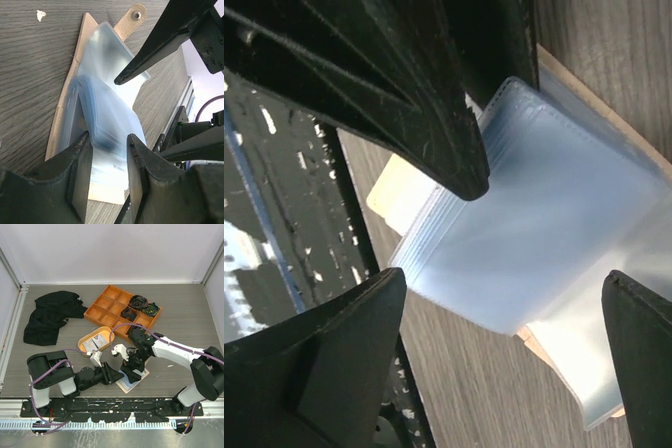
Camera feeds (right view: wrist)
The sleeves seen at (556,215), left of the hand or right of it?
Relative to my fingers, the sleeves seen at (556,215) is on my right.
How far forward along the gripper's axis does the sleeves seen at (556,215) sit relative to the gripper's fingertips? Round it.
The remaining forward travel before the fingers are even with the sleeves seen at (556,215) is 1 centimeter.
